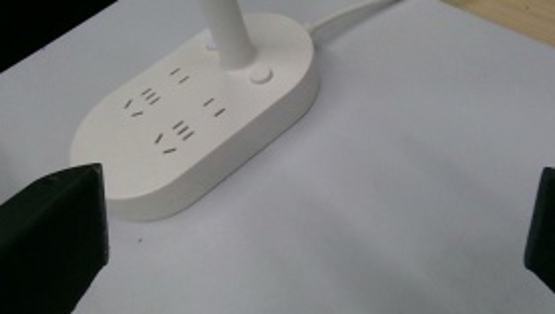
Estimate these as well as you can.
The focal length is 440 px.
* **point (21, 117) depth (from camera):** 0.36 metres
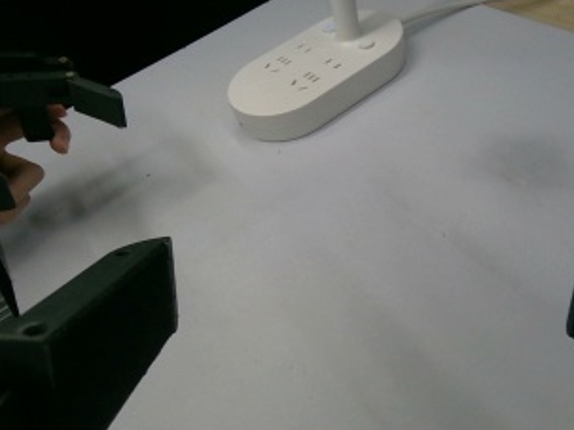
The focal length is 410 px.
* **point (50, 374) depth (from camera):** 0.06 metres
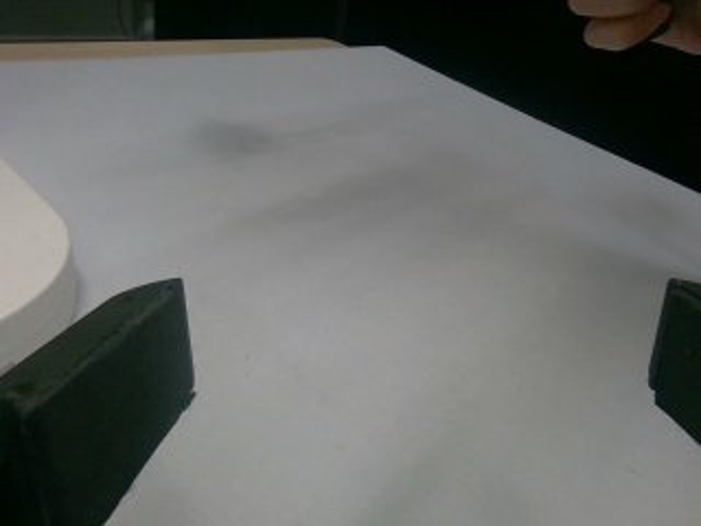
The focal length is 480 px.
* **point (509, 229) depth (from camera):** 0.34 metres
